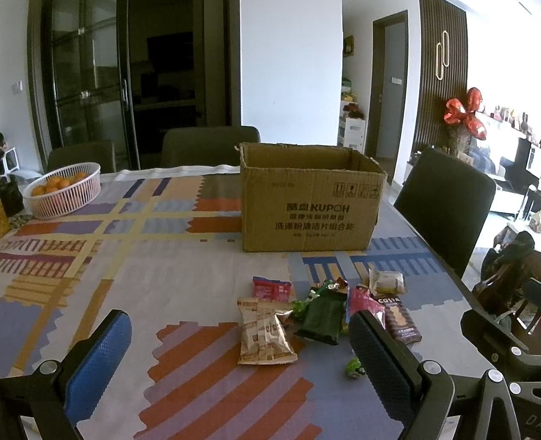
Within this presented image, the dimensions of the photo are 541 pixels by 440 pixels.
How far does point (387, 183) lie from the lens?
9.821 feet

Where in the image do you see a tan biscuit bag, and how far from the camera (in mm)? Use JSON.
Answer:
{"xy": [265, 334], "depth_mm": 271}

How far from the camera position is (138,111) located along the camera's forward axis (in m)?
1.558

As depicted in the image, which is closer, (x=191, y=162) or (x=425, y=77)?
(x=191, y=162)

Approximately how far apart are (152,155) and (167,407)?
182.9cm

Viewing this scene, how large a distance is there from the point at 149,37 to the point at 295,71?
1.001m

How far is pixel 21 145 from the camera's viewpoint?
4.351ft

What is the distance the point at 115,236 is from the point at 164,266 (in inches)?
6.27

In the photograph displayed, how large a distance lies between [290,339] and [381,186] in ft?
0.895

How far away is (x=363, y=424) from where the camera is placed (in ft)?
0.656

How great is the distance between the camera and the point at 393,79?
112.40 inches

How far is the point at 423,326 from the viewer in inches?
12.43

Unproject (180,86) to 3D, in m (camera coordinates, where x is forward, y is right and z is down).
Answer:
(1.561, -0.582, -0.922)

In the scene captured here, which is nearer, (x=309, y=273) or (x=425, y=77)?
(x=309, y=273)

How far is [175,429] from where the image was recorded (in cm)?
18.5

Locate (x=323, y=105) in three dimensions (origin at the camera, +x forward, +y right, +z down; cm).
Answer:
(149.9, 33.7, -70.4)

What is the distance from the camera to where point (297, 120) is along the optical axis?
1.538 meters

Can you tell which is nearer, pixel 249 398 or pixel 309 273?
pixel 249 398
